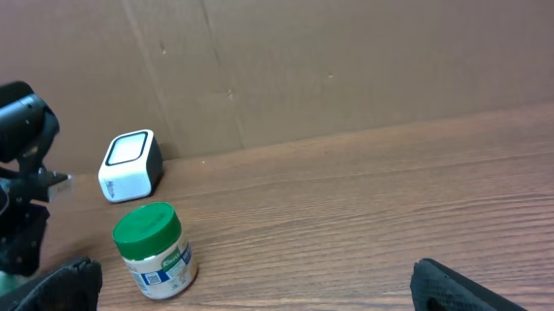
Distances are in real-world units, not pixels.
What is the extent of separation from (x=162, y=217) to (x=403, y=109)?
467 millimetres

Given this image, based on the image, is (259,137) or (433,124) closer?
(433,124)

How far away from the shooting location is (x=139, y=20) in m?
0.559

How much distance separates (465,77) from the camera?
556 mm

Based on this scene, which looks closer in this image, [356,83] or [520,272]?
[520,272]

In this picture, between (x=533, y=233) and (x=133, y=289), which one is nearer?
(x=533, y=233)

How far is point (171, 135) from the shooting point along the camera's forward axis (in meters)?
0.663

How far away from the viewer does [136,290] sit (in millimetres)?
353

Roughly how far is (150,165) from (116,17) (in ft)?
0.914

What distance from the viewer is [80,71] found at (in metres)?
0.616

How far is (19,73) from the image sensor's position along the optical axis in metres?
0.634

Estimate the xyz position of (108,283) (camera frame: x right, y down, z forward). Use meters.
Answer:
(-0.206, 0.156, 0.372)

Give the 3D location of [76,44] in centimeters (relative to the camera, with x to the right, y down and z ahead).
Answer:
(-38.9, -21.6, 59.1)

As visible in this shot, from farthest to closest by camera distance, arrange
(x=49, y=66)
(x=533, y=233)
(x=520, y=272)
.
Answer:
1. (x=49, y=66)
2. (x=533, y=233)
3. (x=520, y=272)

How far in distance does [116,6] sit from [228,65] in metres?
0.224

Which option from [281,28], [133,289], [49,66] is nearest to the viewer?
[133,289]

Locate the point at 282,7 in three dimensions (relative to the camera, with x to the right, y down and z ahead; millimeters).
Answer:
(9, -248, 530)

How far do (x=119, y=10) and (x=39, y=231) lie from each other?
16.17 inches

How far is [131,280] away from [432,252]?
13.24 inches

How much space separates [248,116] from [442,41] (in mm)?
360

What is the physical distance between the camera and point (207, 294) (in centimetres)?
32.7

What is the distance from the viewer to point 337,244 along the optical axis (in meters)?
0.356

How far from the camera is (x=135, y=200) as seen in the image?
1.798 ft
